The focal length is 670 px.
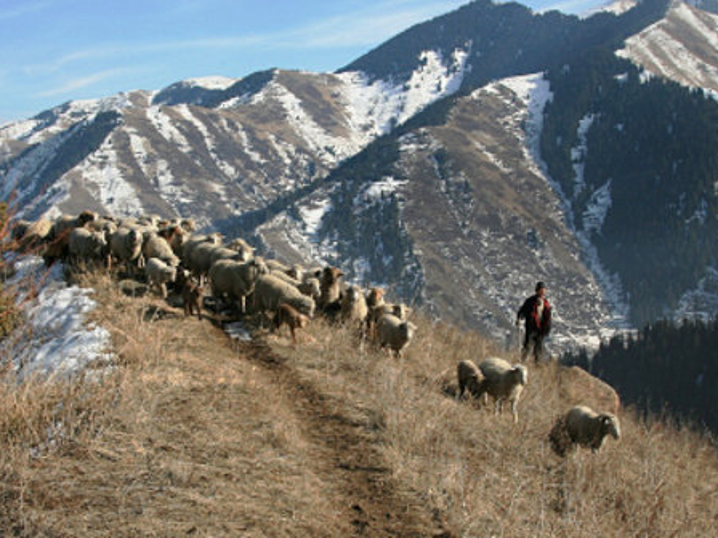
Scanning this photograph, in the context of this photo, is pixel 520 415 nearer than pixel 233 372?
No

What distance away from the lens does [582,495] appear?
10092 mm

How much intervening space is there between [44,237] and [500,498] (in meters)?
15.7

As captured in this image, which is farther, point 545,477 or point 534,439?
point 534,439

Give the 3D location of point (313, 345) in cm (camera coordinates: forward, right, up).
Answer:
(1444, -98, -165)

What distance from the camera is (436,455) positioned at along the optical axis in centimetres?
1005

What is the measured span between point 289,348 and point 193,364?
2.81 m

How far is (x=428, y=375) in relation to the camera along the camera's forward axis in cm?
1587

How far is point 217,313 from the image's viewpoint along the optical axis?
1587 cm

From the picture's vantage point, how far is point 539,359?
20.8m

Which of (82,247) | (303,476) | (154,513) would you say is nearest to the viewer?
(154,513)

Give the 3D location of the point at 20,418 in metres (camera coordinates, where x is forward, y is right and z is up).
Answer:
(7.83, -3.94, -1.74)

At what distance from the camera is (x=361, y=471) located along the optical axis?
9087 mm

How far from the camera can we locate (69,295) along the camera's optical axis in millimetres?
14263

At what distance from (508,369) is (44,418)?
10.1m

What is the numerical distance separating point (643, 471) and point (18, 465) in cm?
999

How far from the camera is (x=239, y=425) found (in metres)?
9.41

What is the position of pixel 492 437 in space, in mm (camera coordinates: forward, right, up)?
(11774, 2372, -2995)

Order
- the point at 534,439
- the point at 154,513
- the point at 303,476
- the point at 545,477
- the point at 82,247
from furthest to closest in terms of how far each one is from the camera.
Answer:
the point at 82,247 > the point at 534,439 > the point at 545,477 > the point at 303,476 > the point at 154,513

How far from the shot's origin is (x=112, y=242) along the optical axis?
17.8 meters

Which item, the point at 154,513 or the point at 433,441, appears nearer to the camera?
the point at 154,513

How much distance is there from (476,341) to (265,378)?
11556 mm

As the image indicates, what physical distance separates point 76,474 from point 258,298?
8.28m
